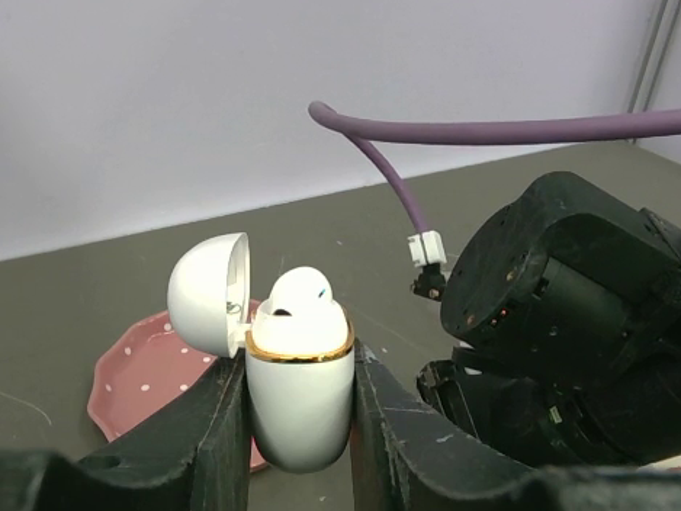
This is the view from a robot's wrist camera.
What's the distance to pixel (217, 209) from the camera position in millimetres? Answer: 743 mm
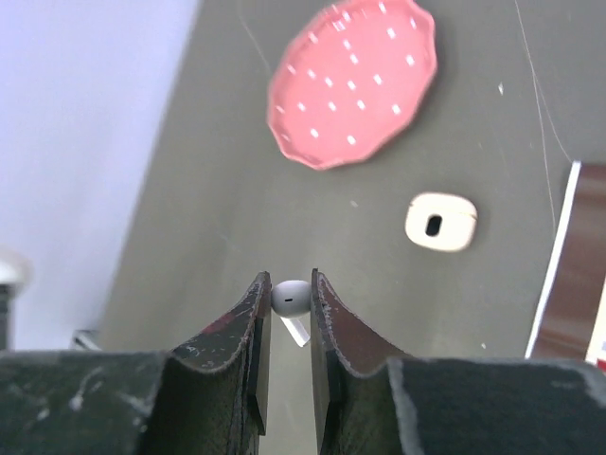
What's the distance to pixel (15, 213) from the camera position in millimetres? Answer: 530 mm
